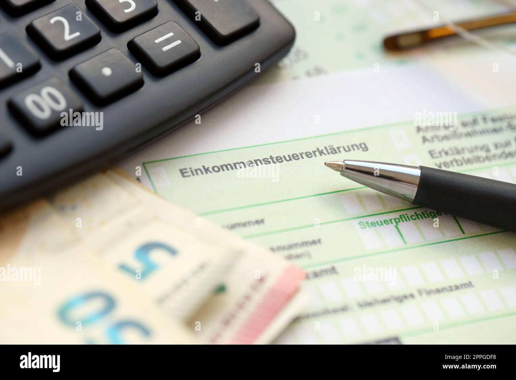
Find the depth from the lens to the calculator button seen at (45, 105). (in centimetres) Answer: 18.5 cm
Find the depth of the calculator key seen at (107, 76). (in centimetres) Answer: 19.3 cm
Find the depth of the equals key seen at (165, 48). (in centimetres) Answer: 20.3 cm
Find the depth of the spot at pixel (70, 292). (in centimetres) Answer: 17.6 cm
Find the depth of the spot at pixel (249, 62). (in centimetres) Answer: 21.6 cm
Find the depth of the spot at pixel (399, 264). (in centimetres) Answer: 19.9 cm
